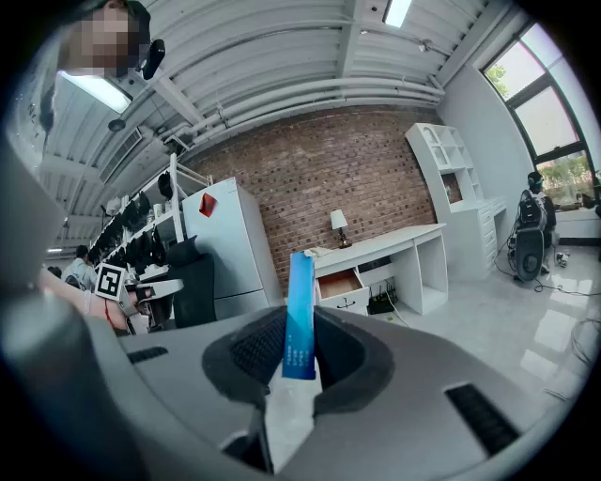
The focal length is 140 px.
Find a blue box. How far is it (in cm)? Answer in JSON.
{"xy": [299, 346], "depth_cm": 8.8}
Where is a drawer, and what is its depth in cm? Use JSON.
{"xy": [341, 289], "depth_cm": 99.0}
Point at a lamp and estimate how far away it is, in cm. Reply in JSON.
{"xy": [336, 216], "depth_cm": 134.7}
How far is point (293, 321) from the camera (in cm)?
9.7
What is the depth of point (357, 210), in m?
1.49
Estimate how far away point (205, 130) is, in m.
1.26
